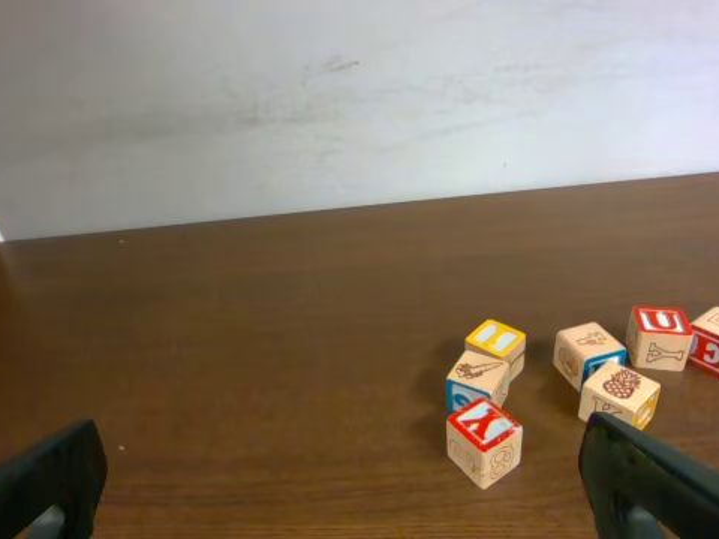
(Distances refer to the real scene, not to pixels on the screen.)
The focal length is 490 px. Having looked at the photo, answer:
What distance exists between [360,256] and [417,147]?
17.1 centimetres

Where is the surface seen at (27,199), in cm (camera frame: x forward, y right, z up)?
(64.7, -45.4, 9.5)

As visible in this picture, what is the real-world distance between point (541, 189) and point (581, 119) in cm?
9.2

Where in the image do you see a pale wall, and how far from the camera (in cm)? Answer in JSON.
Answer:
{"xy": [316, 90], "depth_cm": 56.5}

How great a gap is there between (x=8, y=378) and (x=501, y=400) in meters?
0.402

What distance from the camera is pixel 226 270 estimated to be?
1.732 feet

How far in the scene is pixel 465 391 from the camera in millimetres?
300

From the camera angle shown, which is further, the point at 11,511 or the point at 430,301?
the point at 430,301

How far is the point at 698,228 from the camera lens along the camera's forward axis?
488mm

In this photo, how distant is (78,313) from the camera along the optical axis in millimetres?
485

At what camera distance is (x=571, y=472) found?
27.2cm

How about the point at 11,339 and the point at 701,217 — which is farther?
the point at 701,217

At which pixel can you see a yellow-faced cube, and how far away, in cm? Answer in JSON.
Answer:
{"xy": [495, 343], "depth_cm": 32.5}

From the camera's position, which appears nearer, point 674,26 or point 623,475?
point 623,475

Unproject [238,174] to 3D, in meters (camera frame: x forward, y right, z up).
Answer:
(0.619, -0.155, 0.122)

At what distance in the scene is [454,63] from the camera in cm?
54.5

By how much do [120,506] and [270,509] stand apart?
0.093m

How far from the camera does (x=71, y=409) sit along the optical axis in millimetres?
362

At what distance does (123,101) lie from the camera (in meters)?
0.577
